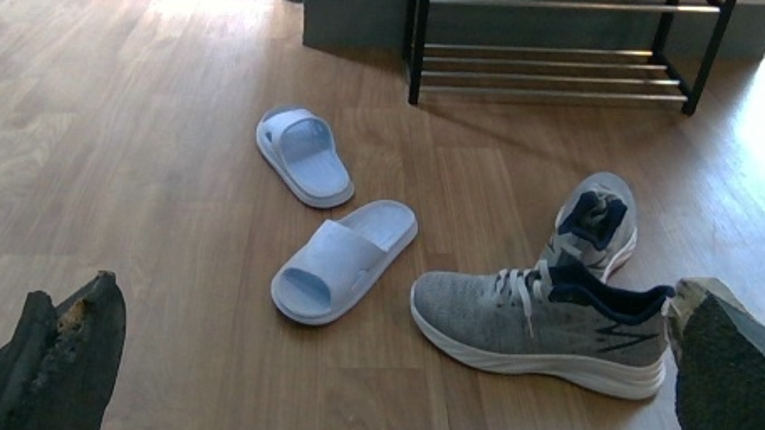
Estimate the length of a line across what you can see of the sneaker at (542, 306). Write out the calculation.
Actual size ≈ 11.0 cm
Edge pixels: (529, 372), (551, 267)
Size in pixels = √((551 − 529)² + (372 − 267)²) = 107 px
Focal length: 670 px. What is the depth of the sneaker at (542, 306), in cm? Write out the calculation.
Distance from the camera = focal length × actual size / size in pixels = 670 × 11.0 / 107 = 68.9 cm
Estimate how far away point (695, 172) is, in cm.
102.4
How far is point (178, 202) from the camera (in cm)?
98.0
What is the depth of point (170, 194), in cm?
99.6
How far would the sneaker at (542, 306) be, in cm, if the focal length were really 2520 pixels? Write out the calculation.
Distance from the camera = focal length × actual size / size in pixels = 2520 × 11.0 / 107 = 259.1 cm
